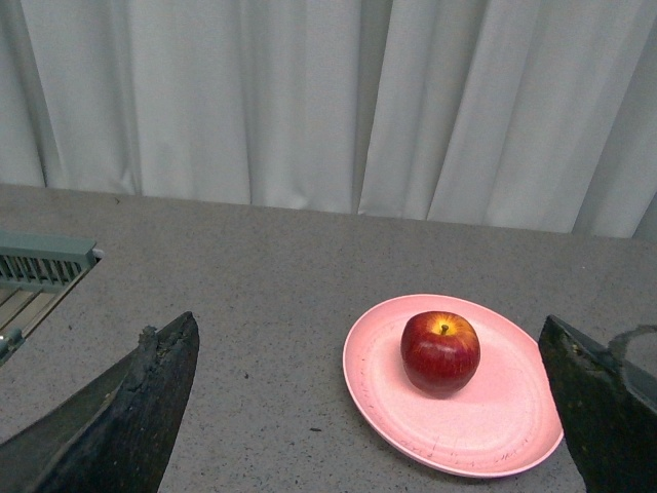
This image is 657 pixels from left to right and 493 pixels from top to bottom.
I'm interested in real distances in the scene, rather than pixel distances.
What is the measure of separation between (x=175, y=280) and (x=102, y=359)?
0.149 metres

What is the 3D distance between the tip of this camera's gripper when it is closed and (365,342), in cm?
37.6

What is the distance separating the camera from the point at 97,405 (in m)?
0.067

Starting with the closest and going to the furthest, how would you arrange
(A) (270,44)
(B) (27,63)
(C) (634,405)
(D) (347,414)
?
1. (C) (634,405)
2. (D) (347,414)
3. (A) (270,44)
4. (B) (27,63)

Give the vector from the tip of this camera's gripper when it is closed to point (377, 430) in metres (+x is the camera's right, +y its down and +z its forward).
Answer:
(0.033, 0.138, 0.257)

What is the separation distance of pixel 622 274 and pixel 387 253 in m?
0.376

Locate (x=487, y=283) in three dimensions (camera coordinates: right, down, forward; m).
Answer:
(0.233, 0.046, 0.600)

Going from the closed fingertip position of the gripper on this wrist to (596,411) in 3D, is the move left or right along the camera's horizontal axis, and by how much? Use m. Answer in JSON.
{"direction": "right", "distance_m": 0.043}

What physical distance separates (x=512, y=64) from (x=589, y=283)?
0.348 meters

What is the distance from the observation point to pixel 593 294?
59.6cm

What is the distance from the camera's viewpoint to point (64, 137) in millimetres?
713

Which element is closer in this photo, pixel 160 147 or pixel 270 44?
pixel 270 44

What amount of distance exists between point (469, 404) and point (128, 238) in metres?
0.541

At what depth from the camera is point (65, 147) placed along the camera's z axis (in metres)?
0.724

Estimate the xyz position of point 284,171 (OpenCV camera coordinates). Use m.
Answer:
(-0.076, -0.145, 0.727)

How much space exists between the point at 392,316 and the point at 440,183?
0.998 feet

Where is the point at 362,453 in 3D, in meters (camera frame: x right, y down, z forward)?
(0.031, 0.181, 0.367)

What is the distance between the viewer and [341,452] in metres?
0.367

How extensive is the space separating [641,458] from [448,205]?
2.253ft

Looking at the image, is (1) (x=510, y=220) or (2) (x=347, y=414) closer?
(2) (x=347, y=414)

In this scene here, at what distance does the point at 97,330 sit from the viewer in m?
0.478

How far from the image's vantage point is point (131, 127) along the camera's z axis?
0.715 m

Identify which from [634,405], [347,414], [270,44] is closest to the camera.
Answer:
[634,405]

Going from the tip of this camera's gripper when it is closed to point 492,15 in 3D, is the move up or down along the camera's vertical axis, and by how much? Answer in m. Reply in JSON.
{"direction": "up", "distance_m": 0.343}

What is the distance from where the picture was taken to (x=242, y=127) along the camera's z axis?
0.688 metres

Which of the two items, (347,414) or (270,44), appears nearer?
(347,414)

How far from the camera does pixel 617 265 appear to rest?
669 mm
